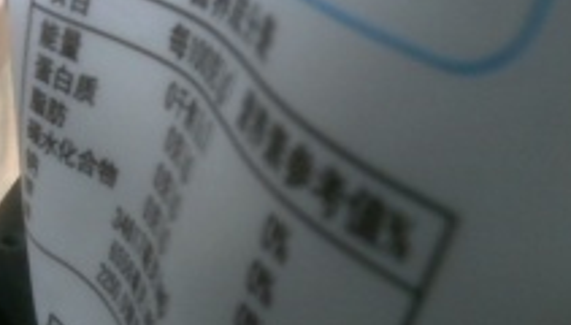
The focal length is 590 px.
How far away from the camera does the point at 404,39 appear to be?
0.138ft

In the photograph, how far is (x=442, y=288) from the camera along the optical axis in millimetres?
45

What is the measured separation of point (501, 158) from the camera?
43 millimetres

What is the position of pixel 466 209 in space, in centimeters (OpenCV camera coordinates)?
(1.2, 0.3, 4.4)

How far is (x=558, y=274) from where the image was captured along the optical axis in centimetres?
4.5

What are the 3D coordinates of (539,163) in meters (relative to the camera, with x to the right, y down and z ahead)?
(0.017, 0.000, 0.042)

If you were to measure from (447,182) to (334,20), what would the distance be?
0.55 inches

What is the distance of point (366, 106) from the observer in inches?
1.72

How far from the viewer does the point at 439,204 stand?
4.4 centimetres

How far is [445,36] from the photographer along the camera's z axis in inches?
1.63

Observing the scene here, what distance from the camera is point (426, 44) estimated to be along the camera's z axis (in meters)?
0.042

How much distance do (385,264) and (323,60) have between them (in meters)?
0.016

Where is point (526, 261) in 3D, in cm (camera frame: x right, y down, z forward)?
(1.6, 0.7, 4.5)

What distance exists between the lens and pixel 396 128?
0.043 metres
